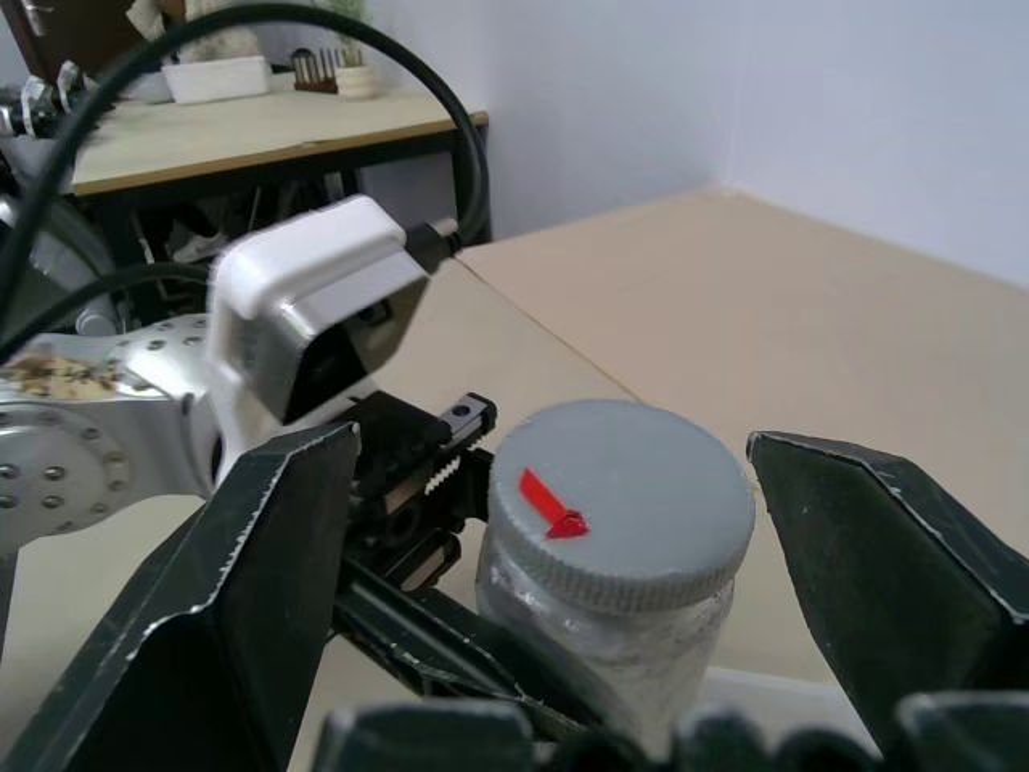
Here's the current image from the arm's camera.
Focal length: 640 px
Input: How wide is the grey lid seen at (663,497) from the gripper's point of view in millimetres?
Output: 46 mm
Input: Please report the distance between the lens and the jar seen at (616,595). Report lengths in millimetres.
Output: 102 mm
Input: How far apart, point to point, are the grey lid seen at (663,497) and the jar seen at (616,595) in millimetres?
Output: 20 mm
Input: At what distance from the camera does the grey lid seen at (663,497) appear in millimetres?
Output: 112 mm
